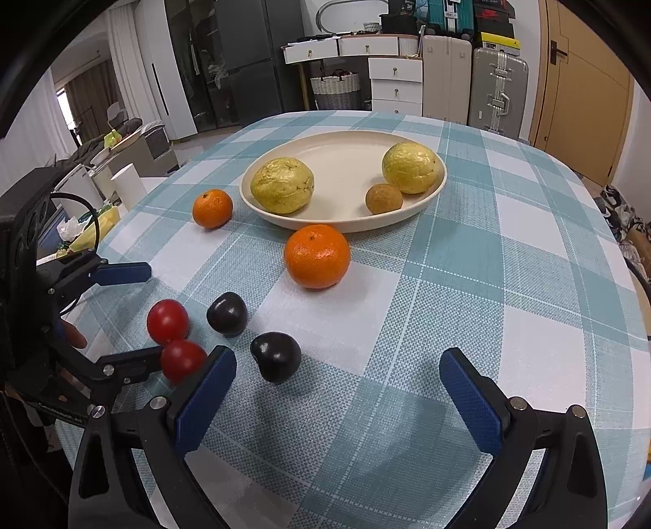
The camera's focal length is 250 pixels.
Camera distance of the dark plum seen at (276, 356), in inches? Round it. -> 5 in
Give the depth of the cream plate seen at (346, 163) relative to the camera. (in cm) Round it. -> 28 cm
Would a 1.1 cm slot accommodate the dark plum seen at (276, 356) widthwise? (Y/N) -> N
